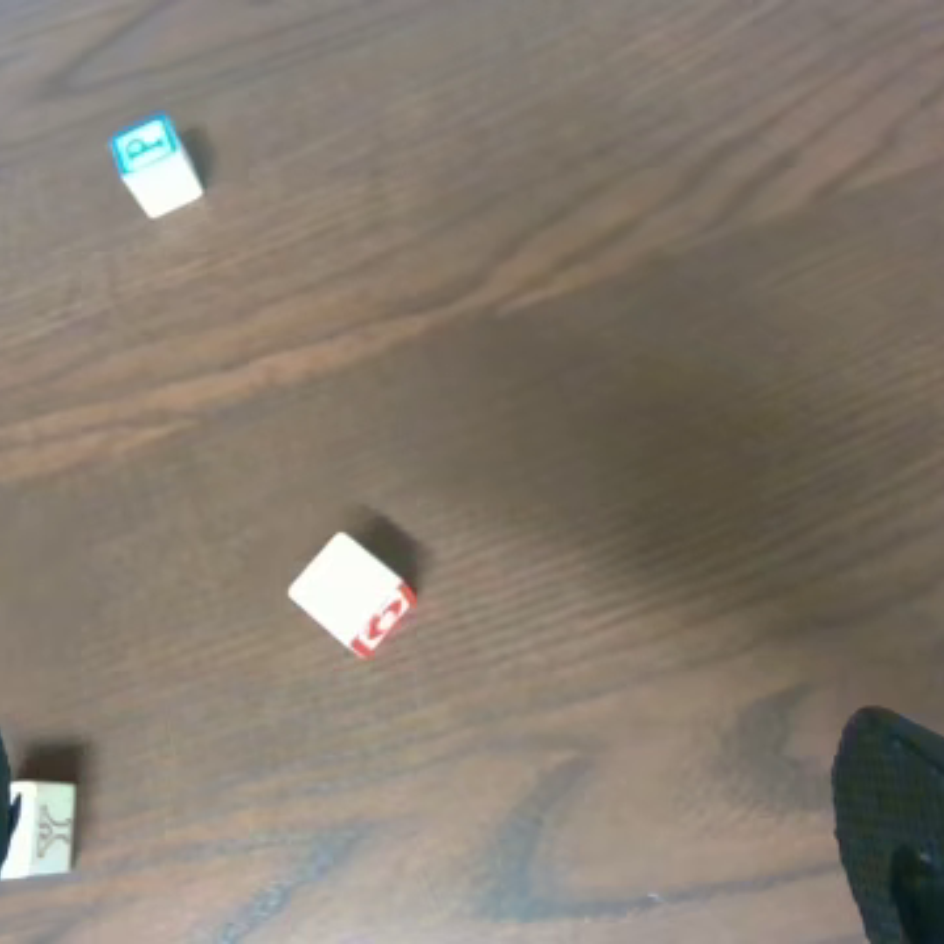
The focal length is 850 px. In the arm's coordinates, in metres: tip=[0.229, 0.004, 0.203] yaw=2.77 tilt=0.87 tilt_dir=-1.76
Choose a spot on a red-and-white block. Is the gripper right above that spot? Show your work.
Red-and-white block: pixel (350, 591)
Where the gripper would land: (538, 828)
Error right in the picture ≈ -0.060 m
Error up in the picture ≈ 0.076 m
Picture right, in the arm's axes = (cos(yaw), sin(yaw)) = (cos(2.77), sin(2.77)) = (-0.932, 0.363)
Picture up, in the arm's axes = (-sin(yaw), cos(yaw)) = (-0.363, -0.932)
Move = error right * picture right + error up * picture up = -0.060 * (-0.932, 0.363) + 0.076 * (-0.363, -0.932) = (0.028, -0.093) m
New position = tip + move = (0.229, 0.004) + (0.028, -0.093) = (0.257, -0.089) m
Length of the move = sqrt(0.028^2 + (-0.093)^2) = 0.097 m
Lined up (within 0.02 m)? 0.097 >= 0.02, so no
